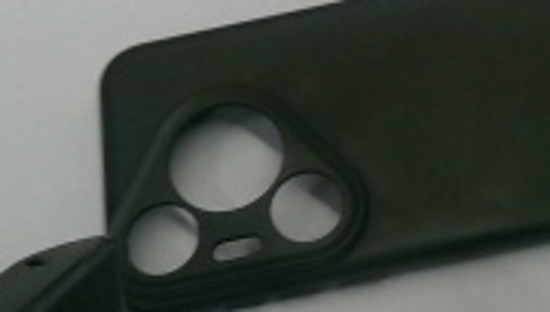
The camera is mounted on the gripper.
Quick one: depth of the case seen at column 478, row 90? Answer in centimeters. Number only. 16.5
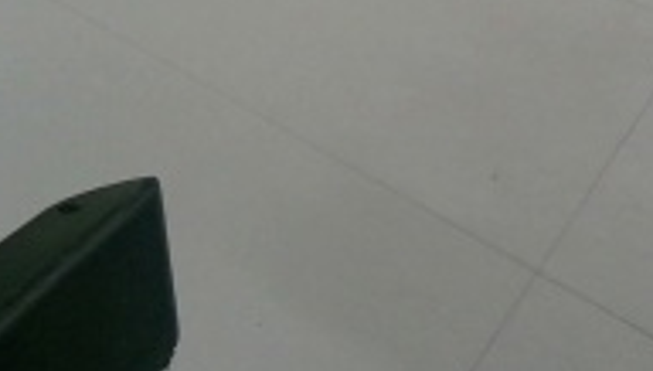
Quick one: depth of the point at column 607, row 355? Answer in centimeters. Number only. 17.0
